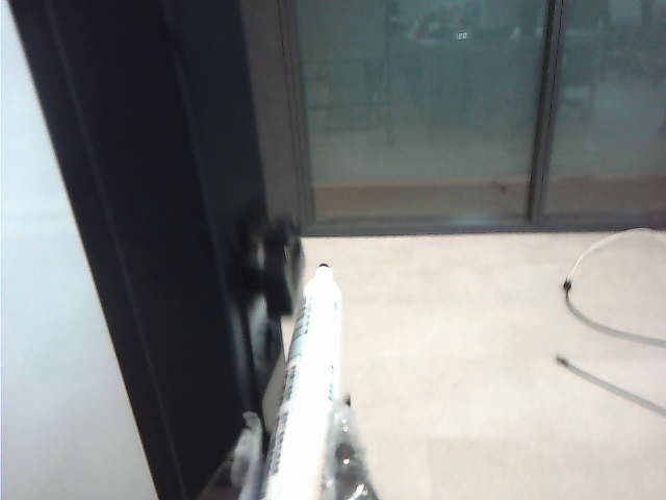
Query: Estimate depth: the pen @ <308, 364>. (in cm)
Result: It's about 13 cm away.
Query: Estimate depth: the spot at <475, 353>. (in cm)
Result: It's about 147 cm away.
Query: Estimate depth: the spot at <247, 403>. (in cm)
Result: It's about 11 cm away.
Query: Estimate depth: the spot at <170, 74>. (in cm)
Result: It's about 7 cm away.
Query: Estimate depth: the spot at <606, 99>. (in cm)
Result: It's about 191 cm away.
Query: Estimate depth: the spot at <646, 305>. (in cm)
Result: It's about 164 cm away.
